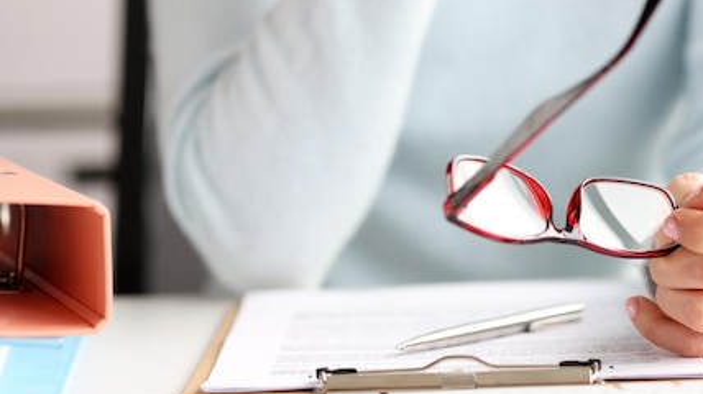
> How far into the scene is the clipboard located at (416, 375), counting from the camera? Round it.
81 cm.
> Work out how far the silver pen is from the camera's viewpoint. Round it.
90 cm.
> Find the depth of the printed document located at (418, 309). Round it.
96 cm.
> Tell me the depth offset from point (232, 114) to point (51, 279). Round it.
-17 cm.
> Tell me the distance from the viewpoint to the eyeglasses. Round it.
86 cm.
